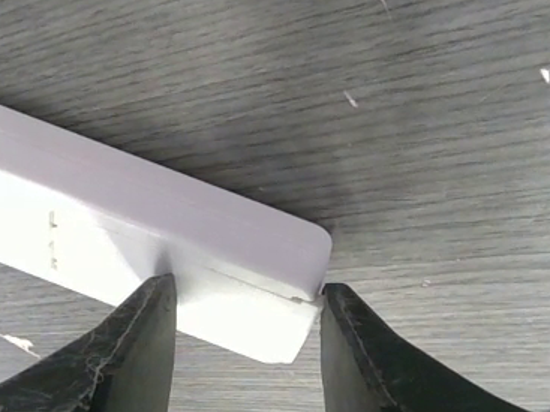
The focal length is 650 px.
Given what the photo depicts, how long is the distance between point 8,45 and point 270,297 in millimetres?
78

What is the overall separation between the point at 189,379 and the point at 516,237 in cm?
12.4

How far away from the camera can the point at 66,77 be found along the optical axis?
14.1cm

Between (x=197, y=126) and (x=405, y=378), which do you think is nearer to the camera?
(x=405, y=378)

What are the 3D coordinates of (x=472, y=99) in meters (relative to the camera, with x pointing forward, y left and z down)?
(0.120, -0.036, -0.020)

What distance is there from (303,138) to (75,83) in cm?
5.1

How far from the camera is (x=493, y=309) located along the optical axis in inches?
6.18

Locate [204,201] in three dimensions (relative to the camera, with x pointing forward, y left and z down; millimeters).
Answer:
(141, 15, -1)

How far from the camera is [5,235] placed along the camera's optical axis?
149mm

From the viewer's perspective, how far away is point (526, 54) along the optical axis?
0.112 m

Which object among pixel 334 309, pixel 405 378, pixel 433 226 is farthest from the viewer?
pixel 433 226

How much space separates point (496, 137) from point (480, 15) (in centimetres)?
2.5

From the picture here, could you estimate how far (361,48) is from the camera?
0.119 meters

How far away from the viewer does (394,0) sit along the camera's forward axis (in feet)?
0.365

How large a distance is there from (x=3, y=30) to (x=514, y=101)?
10.4 cm

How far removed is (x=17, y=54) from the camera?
0.458 feet

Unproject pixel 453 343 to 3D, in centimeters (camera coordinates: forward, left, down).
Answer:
(16.9, -4.7, 3.6)

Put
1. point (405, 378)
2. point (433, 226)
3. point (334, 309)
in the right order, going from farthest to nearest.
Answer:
point (433, 226) > point (334, 309) > point (405, 378)

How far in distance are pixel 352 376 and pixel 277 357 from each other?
0.196 ft

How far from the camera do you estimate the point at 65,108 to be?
5.79 inches

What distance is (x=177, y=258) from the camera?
138mm

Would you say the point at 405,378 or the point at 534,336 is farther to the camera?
the point at 534,336

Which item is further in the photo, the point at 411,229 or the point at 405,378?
the point at 411,229
